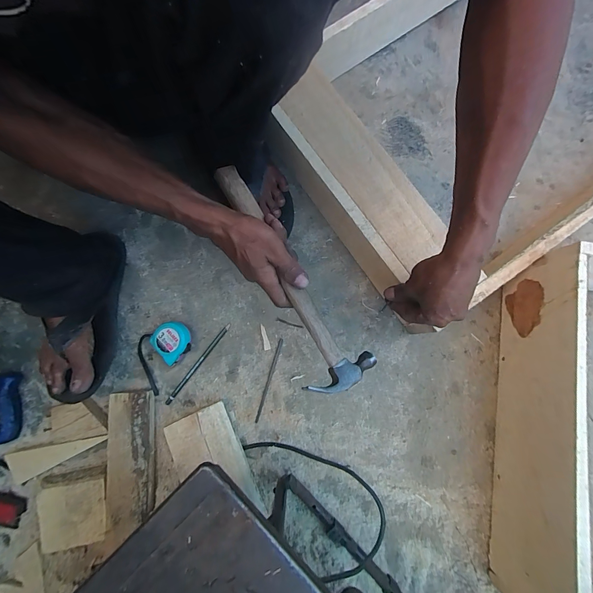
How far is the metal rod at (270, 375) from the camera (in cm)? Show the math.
Edge pixels: (281, 338), (255, 423)
Physical size across the line of sight ~ 14.9 cm
Apparent size = sqrt((281 - 255)**2 + (423 - 338)**2) = 89 px
Focal length ~ 310 px
Distance = focal length * physical size / apparent size = 310 * 14.9 / 89 = 51.9 cm
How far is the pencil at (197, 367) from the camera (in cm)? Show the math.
Edge pixels: (229, 324), (166, 404)
Physical size across the line of sight ~ 17.2 cm
Apparent size = sqrt((229 - 166)**2 + (404 - 324)**2) = 102 px
Distance = focal length * physical size / apparent size = 310 * 17.2 / 102 = 52.3 cm
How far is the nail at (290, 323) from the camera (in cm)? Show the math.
Edge pixels: (276, 319), (303, 328)
Physical size across the line of sight ~ 4.9 cm
Apparent size = sqrt((303 - 276)**2 + (328 - 319)**2) = 28 px
Distance = focal length * physical size / apparent size = 310 * 4.9 / 28 = 54.2 cm
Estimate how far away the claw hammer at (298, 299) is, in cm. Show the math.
Edge pixels: (214, 175), (362, 376)
Physical size across the line of sight ~ 31.5 cm
Apparent size = sqrt((362 - 214)**2 + (376 - 175)**2) = 250 px
Distance = focal length * physical size / apparent size = 310 * 31.5 / 250 = 39.1 cm
